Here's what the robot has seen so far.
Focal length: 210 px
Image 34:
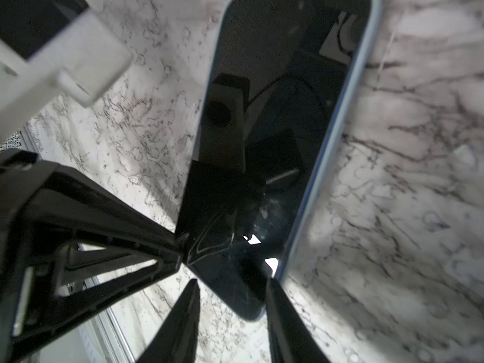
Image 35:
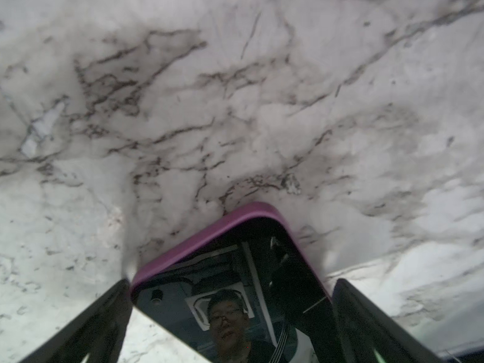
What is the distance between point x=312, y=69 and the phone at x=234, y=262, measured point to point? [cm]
7.2 cm.
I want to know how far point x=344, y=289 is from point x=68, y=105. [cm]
12.1 cm.
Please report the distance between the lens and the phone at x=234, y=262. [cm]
8.6 cm.
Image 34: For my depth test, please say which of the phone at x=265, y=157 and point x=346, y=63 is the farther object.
The phone at x=265, y=157.
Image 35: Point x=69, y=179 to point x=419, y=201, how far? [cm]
14.1 cm.
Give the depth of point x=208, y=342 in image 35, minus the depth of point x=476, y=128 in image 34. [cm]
3.4 cm.
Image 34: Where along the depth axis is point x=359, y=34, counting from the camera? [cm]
7.7 cm.
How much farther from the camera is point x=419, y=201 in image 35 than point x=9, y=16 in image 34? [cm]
3.3 cm.
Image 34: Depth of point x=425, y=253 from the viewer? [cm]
8.0 cm.
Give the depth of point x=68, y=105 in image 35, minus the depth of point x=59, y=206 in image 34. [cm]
-2.4 cm.
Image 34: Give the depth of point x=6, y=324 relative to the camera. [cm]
7.9 cm.
